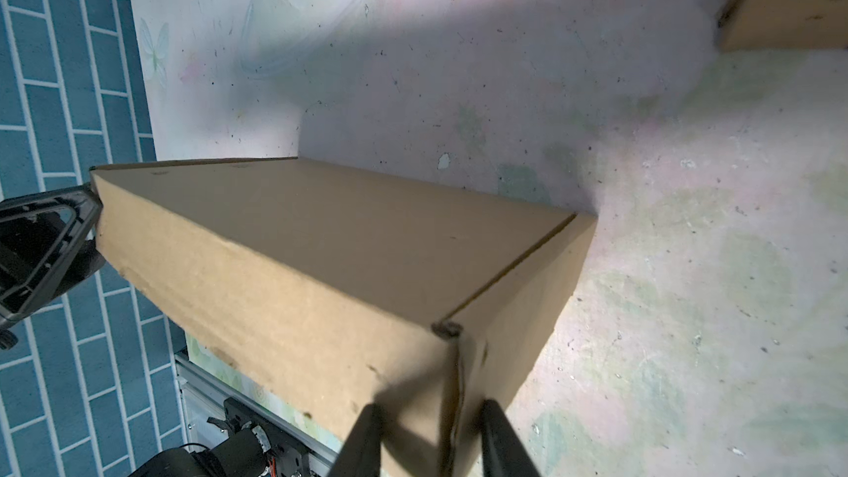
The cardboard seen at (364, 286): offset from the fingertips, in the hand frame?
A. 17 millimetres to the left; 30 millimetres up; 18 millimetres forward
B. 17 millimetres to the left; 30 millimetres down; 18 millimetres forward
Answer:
A. 17 millimetres to the left; 30 millimetres up; 18 millimetres forward
